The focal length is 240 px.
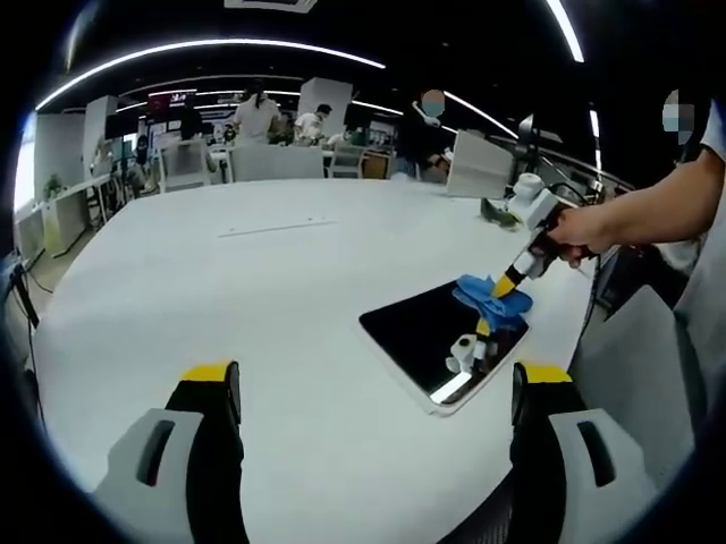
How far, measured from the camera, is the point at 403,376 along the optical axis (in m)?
0.235

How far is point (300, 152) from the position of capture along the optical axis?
1.152 metres

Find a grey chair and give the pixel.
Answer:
(641, 363)

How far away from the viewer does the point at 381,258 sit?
0.469 metres

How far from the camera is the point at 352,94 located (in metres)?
4.092

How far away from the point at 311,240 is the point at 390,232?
0.673 feet

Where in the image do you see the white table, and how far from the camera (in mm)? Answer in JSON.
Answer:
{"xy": [284, 306], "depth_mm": 313}

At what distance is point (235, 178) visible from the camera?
3.531ft

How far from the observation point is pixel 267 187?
97.0 centimetres

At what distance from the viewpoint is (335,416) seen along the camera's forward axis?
0.621 ft

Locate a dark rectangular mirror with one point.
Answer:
(438, 340)

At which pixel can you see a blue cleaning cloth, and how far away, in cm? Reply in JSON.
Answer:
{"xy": [489, 299], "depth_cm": 34.4}

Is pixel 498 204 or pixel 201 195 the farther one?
pixel 498 204

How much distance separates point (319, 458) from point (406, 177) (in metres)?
1.688

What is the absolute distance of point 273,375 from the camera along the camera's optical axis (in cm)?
21.6

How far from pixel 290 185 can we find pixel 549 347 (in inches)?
43.94

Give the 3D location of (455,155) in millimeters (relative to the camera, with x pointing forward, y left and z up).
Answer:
(1049, -415, 581)

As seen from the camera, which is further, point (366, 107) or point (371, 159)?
point (366, 107)

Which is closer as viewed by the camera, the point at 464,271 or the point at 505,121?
the point at 464,271

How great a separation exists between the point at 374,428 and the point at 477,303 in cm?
25.4

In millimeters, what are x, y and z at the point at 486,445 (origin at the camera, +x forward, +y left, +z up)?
(166, -109, -166)
